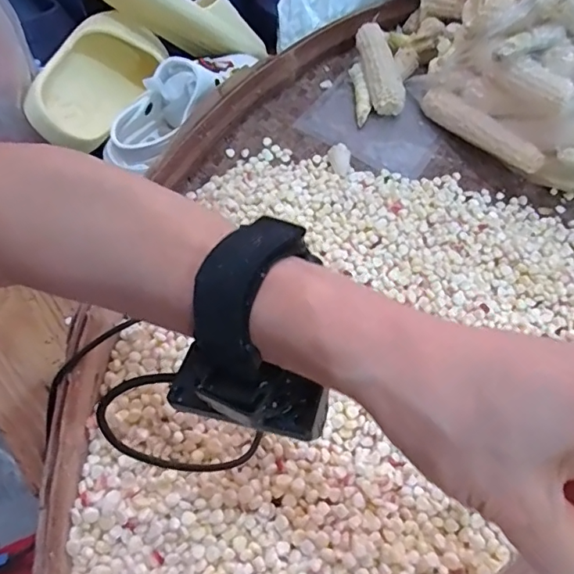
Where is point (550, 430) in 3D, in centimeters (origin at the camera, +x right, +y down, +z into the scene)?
(7.4, 4.0, 13.9)

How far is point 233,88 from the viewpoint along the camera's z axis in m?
0.545

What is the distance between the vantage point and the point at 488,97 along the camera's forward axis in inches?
21.76

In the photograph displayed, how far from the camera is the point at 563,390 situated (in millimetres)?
141

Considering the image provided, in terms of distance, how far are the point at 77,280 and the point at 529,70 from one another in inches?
19.74

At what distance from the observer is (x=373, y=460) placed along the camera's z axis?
0.371m

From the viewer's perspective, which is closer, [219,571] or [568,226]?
[219,571]

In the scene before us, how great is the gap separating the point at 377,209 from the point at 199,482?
311 mm

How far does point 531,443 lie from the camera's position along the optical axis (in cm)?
14.1

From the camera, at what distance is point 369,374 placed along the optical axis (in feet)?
0.514

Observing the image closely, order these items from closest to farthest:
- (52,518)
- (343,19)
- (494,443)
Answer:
1. (494,443)
2. (52,518)
3. (343,19)

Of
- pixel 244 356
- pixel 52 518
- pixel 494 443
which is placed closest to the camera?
pixel 494 443

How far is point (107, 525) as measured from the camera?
336 mm

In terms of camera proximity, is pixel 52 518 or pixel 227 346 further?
pixel 52 518

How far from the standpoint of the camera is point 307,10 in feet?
2.144

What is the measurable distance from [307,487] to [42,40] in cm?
53.8

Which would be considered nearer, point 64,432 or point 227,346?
point 227,346

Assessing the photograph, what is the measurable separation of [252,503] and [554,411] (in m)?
0.257

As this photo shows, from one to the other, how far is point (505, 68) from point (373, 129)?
0.495 feet

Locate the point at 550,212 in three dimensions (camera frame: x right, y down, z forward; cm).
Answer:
(29.3, -8.3, 55.1)

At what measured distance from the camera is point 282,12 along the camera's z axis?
0.667 meters

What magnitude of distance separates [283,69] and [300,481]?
46.1cm

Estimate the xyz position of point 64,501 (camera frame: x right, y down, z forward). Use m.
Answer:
(-0.148, 0.143, 0.331)
